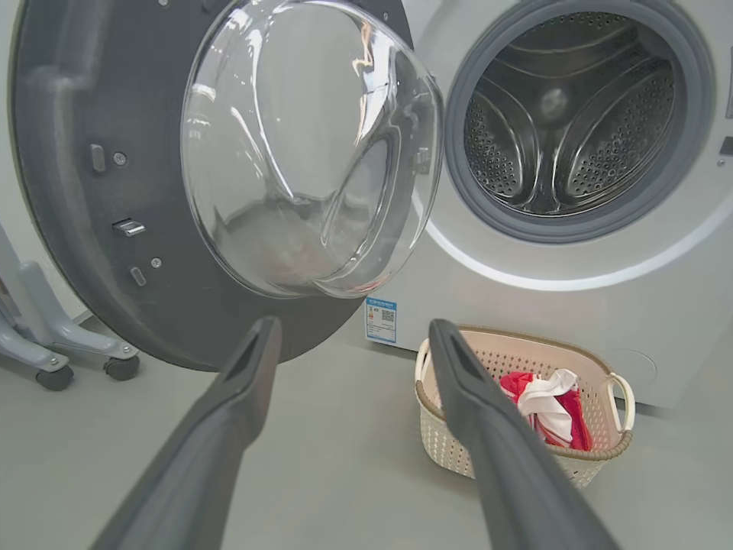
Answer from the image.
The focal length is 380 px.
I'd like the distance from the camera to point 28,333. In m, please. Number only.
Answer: 0.760
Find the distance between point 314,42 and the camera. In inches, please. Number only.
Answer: 11.1
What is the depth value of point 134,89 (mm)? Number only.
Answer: 220
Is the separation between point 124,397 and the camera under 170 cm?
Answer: Yes
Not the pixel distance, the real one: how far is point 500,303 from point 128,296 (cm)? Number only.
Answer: 55.5
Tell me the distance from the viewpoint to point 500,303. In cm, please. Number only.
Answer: 64.5
